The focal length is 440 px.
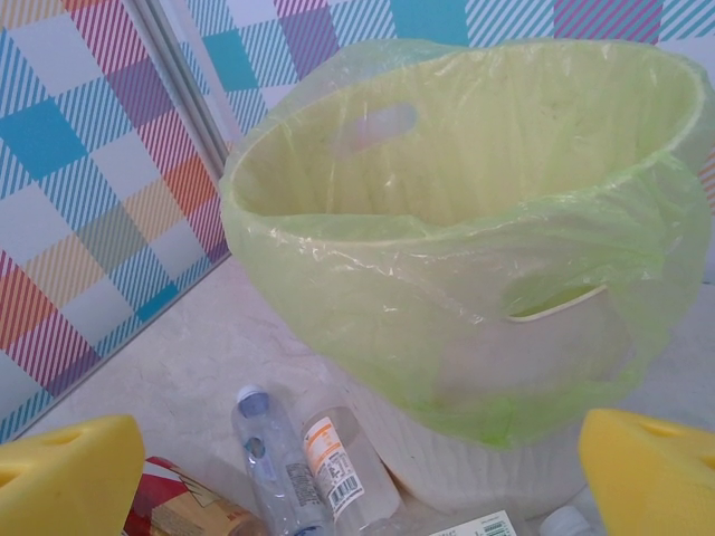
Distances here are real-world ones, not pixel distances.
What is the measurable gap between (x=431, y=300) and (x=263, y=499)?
306 mm

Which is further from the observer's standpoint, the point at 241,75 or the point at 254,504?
the point at 241,75

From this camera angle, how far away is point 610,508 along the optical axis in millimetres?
84

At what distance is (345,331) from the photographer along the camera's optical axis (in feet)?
0.65

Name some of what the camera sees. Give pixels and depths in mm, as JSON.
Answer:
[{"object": "bin", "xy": [469, 324], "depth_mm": 178}]

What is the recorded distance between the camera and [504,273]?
15.5 cm

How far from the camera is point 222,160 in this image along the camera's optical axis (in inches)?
33.30

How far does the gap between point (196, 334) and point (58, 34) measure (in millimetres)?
468

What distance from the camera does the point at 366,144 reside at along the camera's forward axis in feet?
1.27

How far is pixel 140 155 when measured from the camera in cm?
73.7

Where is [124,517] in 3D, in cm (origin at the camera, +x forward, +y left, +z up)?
(8.8, 4.6, -5.0)

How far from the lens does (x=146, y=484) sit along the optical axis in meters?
0.39

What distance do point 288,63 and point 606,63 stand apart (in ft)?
1.51

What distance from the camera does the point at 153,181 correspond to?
2.509 ft

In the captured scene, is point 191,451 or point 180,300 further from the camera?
point 180,300

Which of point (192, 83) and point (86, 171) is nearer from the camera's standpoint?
point (86, 171)

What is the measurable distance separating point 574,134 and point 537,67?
2.26 inches

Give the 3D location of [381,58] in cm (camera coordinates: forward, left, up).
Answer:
(36.3, -2.4, 17.5)
